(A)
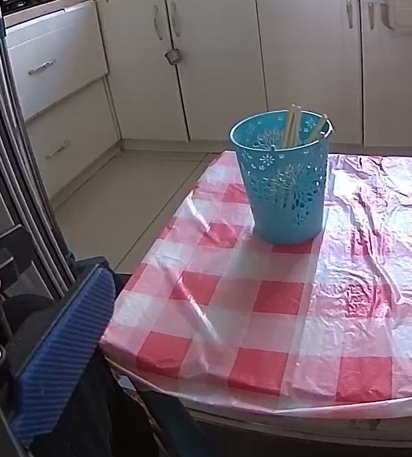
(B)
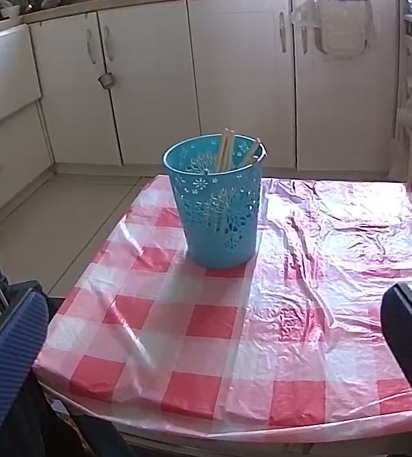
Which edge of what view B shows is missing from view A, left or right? Right
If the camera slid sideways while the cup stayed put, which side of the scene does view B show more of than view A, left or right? Right
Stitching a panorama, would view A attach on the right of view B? No
